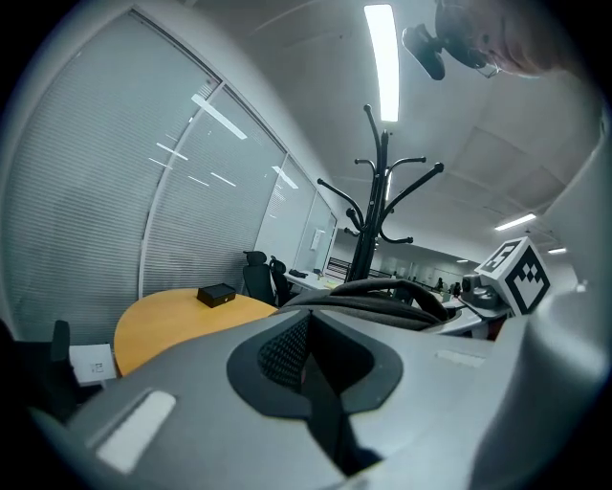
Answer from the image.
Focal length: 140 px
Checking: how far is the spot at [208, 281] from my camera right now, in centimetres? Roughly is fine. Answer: Roughly 117cm.
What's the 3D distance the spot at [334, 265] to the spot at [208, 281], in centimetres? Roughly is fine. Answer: I get 402cm.
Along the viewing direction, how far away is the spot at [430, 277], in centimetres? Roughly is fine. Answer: Maybe 386cm.
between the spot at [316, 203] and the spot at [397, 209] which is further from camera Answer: Looks like the spot at [397, 209].
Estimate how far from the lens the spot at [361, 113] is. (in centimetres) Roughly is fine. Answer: 172cm.
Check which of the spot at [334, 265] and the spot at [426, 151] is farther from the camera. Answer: The spot at [334, 265] is farther.
